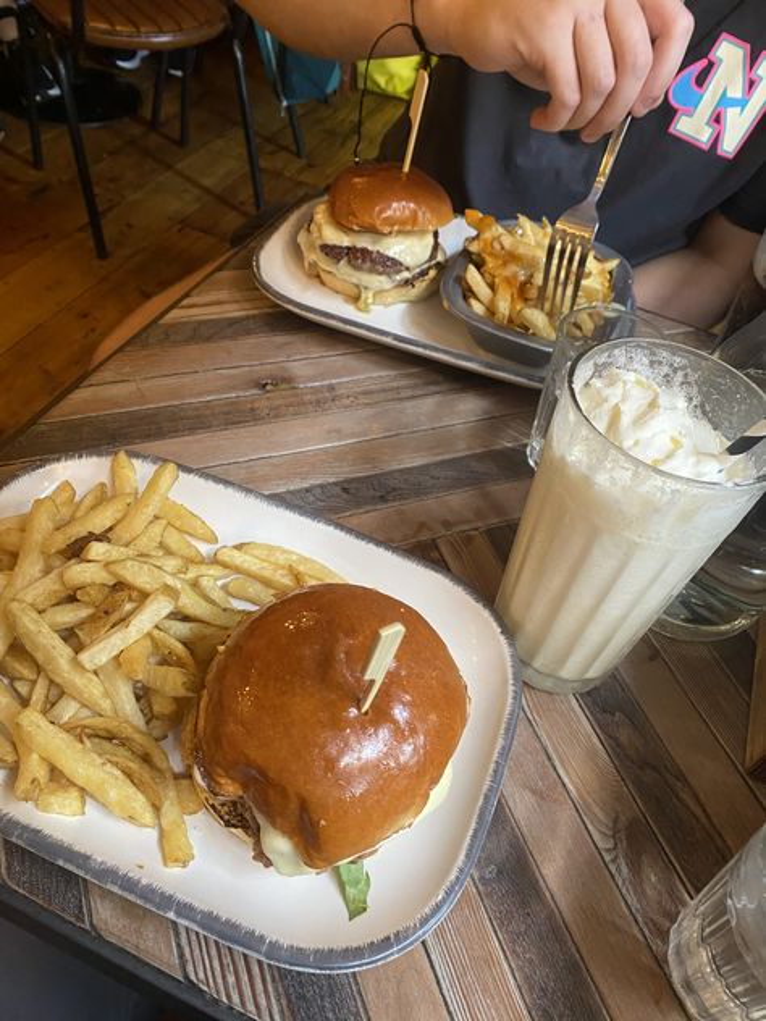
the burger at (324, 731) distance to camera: 472 mm.
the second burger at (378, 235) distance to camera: 768 mm.
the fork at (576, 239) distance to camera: 704 mm.
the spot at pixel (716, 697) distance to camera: 593 mm.
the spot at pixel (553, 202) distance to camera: 878 mm.
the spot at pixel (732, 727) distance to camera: 584 mm.
